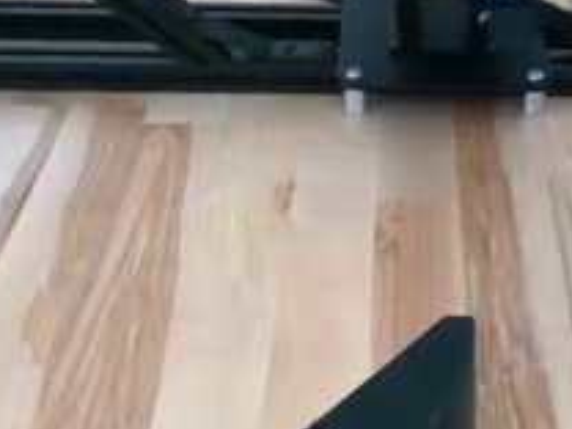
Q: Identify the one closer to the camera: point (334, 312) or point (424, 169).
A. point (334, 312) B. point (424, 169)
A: A
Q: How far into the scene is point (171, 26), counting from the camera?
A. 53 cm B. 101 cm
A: A
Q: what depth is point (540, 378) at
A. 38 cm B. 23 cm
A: A
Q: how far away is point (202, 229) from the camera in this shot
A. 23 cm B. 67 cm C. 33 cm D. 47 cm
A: D
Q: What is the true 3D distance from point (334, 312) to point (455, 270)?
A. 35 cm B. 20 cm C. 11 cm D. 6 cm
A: D
